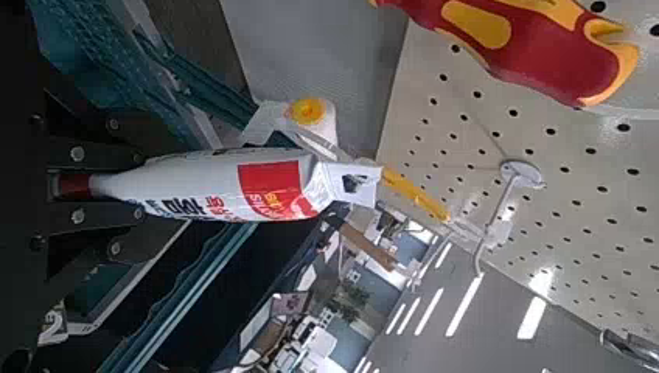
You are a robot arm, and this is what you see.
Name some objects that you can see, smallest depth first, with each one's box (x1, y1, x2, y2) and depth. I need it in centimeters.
1. red and yellow screwdriver: [370, 0, 639, 107], 11.1 cm
2. yellow handled tool: [382, 168, 451, 222], 29.0 cm
3. metal pegboard hook: [472, 160, 546, 277], 29.2 cm
4. white pegboard: [378, 0, 659, 342], 30.3 cm

